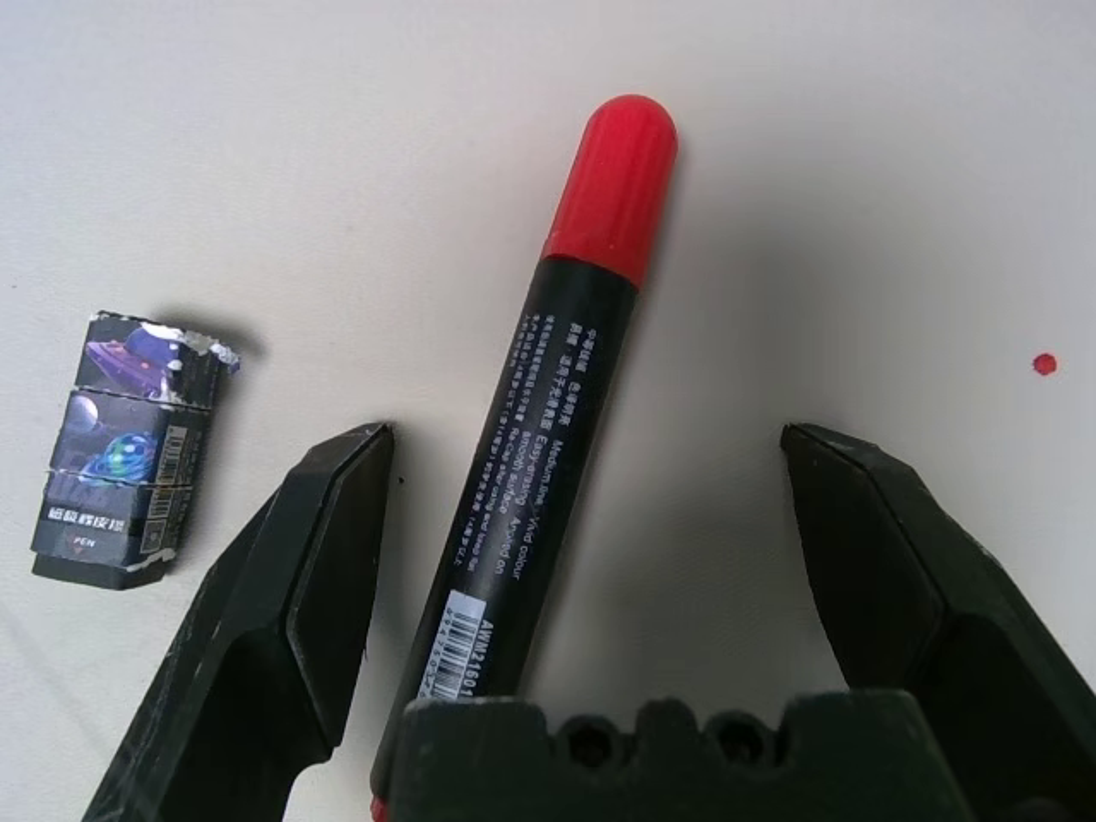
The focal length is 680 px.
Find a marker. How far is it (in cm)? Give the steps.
Location: (559, 379)
Edges: (478, 447), (579, 479)
Size in the image = sqrt((579 - 478)**2 + (479 - 447)**2) = 106 px
Real size ~ 1.7 cm
Depth = focal length * real size / size in the image = 680 * 1.7 / 106 = 10.9 cm
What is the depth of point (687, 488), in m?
0.123
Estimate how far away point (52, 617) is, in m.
0.116
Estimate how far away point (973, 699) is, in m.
0.076
